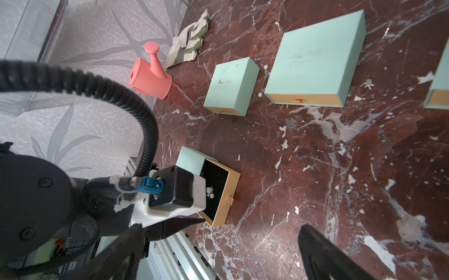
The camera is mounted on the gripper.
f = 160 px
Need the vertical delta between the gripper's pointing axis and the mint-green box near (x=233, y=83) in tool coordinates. Up: 4.7 cm.
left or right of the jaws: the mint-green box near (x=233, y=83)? Right.
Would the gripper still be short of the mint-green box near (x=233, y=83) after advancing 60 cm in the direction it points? No.
